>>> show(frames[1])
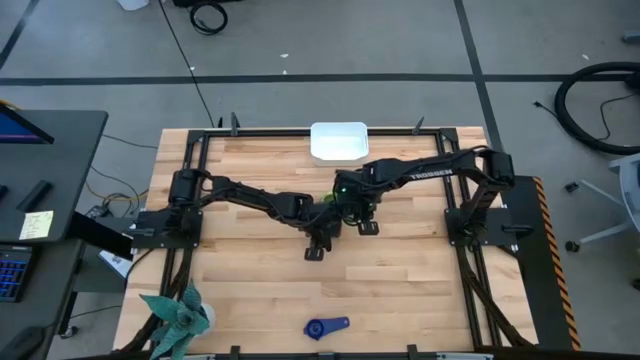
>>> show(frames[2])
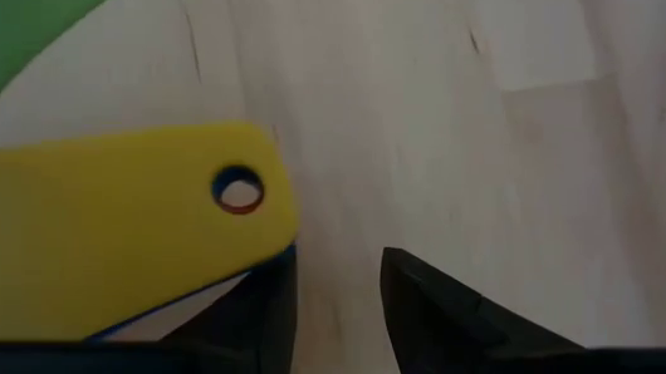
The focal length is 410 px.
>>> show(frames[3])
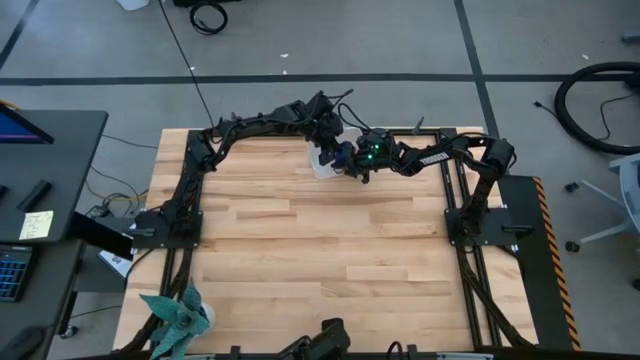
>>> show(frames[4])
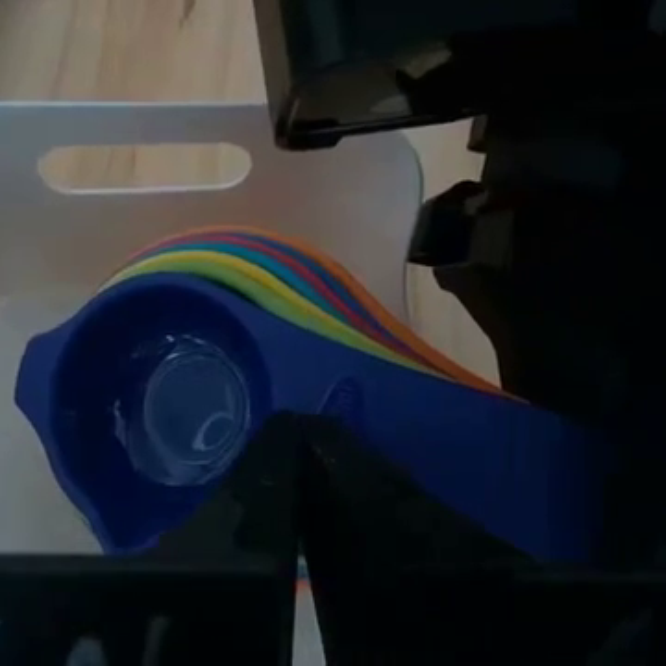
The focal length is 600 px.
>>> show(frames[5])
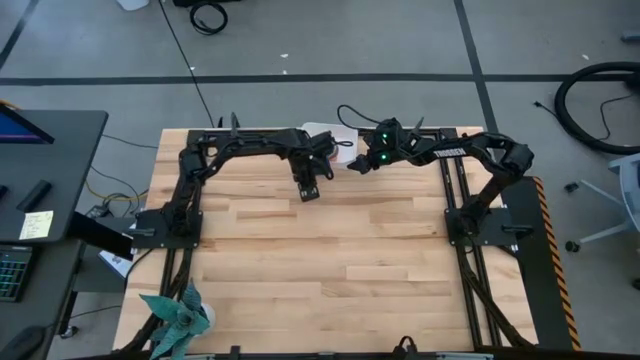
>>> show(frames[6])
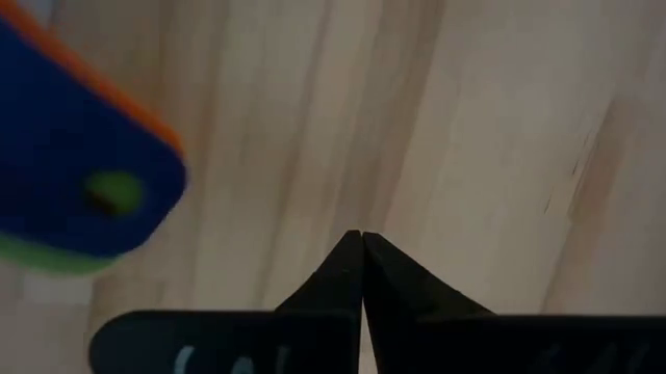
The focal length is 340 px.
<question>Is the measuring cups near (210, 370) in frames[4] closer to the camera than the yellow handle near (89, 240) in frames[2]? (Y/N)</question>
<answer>N.</answer>
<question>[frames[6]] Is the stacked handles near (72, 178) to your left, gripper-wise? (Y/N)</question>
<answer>Y.</answer>
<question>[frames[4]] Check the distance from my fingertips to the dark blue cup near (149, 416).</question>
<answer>0.043m.</answer>
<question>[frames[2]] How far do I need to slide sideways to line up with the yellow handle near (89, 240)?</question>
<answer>0.040m to the left.</answer>
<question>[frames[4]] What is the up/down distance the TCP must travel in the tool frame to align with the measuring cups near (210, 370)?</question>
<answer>0.003m up.</answer>
